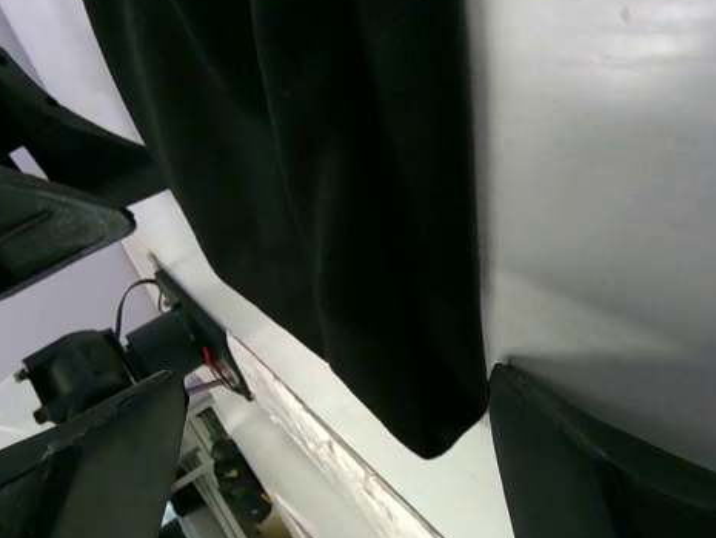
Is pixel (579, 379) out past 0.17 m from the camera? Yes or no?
no
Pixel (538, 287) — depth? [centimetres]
11.9 cm or so.
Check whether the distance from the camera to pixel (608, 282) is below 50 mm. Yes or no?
no
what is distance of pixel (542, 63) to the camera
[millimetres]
Roughly 91 mm from the viewpoint.
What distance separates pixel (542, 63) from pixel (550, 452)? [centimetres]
That's roughly 6.3 cm.
